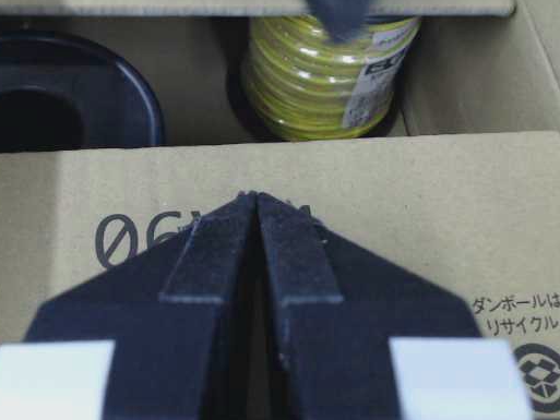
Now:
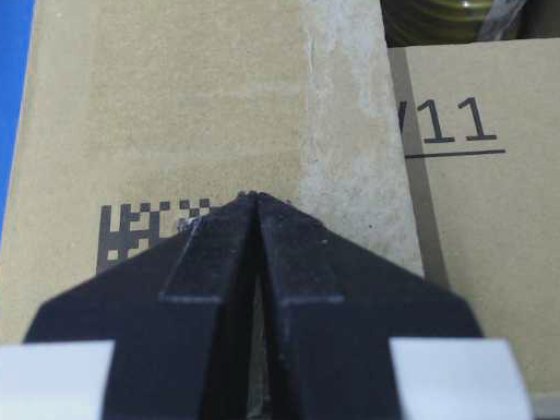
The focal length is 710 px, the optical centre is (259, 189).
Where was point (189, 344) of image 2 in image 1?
on the gripper
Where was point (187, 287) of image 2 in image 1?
on the gripper
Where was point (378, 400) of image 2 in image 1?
on the gripper
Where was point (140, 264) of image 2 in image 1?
on the gripper
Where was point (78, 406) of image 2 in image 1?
on the gripper
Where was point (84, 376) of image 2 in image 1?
on the gripper
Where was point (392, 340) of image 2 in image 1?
on the gripper
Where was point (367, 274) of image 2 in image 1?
on the gripper
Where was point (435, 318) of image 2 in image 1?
on the gripper
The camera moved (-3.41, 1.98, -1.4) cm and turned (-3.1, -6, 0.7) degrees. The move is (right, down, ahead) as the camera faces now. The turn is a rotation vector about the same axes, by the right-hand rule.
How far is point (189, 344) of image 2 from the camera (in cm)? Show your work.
Same point in image 1: it moves with the camera, so can't triangulate
Depth by eye ≈ 8.4 cm
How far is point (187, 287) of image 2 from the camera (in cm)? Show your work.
Same point in image 1: it moves with the camera, so can't triangulate
Depth by eye ≈ 10.1 cm
